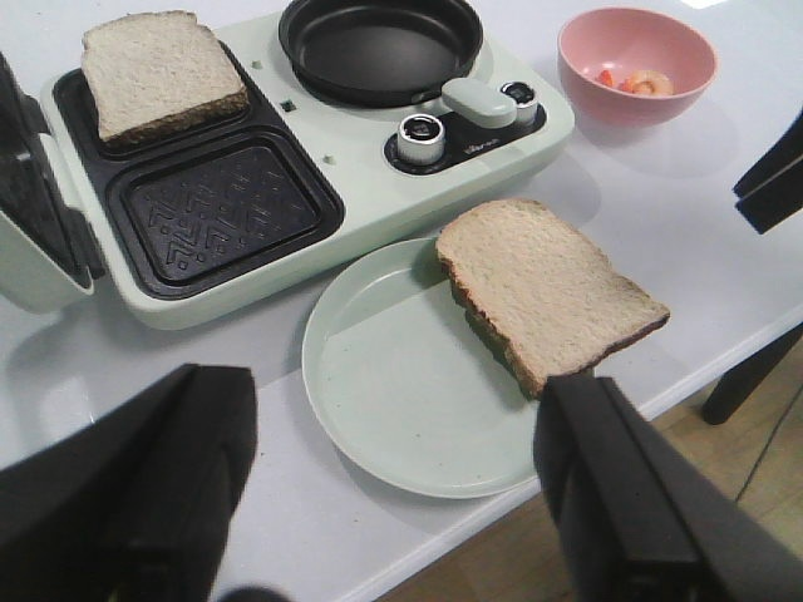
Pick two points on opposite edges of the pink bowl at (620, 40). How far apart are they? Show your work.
Real size: about 13.1 cm
Edges: (558, 67), (717, 67)
Apparent size = 717 - 558 = 159 px
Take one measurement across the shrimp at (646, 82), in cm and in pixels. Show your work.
Real size: about 4.4 cm
Edges: (622, 82), (671, 82)
Apparent size = 671 - 622 = 49 px
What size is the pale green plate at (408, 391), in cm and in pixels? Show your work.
Real size: about 16.8 cm
Edges: (341, 274), (480, 496)
Apparent size = sqrt((480 - 341)^2 + (496 - 274)^2) = 262 px
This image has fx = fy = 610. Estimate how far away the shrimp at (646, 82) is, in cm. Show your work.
Distance = focal length * real size / apparent size = 610 * 4.4 / 49 = 54.8 cm
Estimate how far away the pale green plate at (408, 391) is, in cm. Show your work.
Distance = focal length * real size / apparent size = 610 * 16.8 / 262 = 39.1 cm
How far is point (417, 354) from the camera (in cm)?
40.6
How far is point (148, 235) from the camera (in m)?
0.394
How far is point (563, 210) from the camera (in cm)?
49.7
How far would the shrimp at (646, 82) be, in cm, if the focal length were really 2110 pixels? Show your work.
Distance = focal length * real size / apparent size = 2110 * 4.4 / 49 = 189.5 cm
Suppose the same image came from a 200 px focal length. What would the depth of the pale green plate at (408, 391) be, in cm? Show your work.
Distance = focal length * real size / apparent size = 200 * 16.8 / 262 = 12.8 cm
